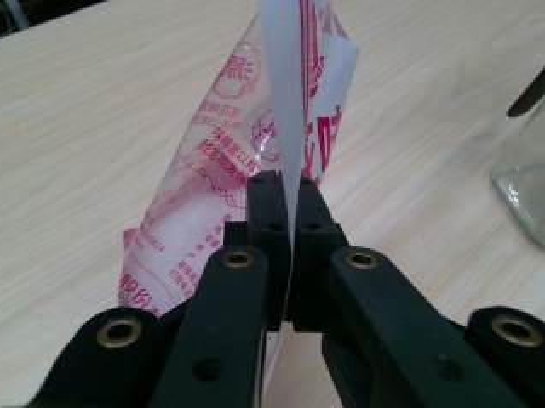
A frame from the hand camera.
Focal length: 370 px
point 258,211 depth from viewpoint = 9.1 cm
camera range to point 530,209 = 24.8 cm
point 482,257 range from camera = 22.8 cm
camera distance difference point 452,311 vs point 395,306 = 14.5 cm
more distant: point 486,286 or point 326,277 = Point 486,286
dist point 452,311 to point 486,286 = 2.8 cm
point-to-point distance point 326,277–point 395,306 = 2.0 cm
